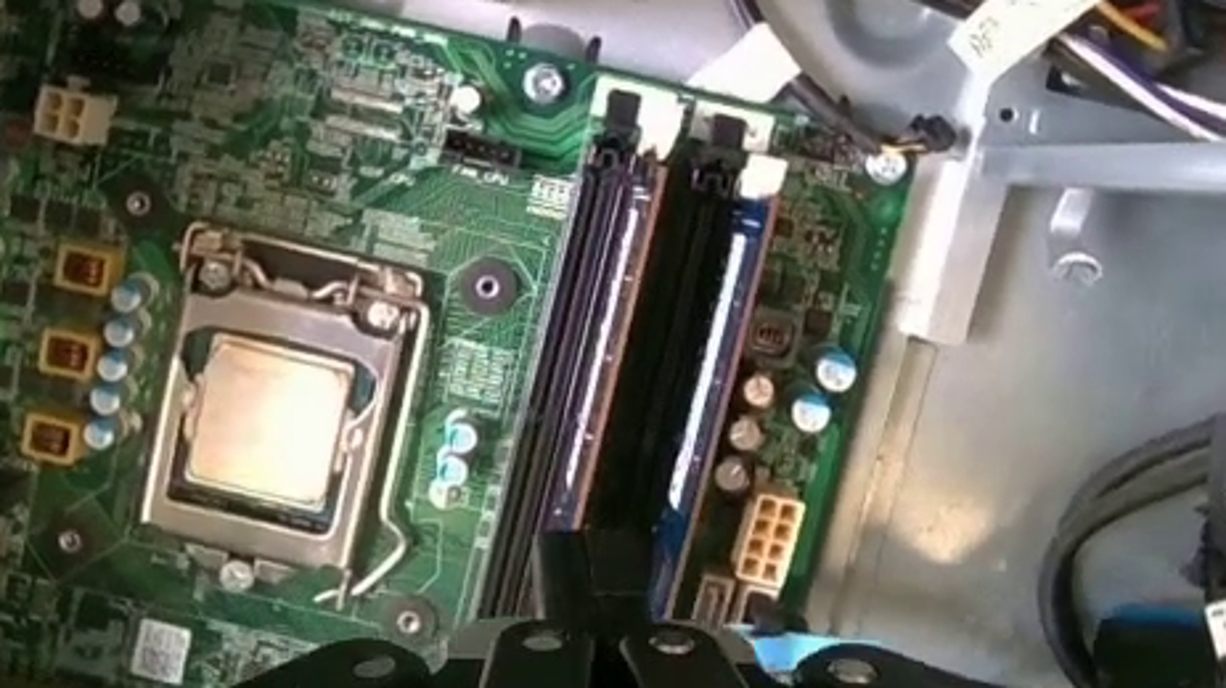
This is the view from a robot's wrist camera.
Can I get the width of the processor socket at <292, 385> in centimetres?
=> 5.0 cm
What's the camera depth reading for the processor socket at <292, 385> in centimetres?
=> 21.5 cm
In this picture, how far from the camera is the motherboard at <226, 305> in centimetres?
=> 21.5 cm
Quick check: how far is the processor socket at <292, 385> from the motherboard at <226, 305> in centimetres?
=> 2.1 cm
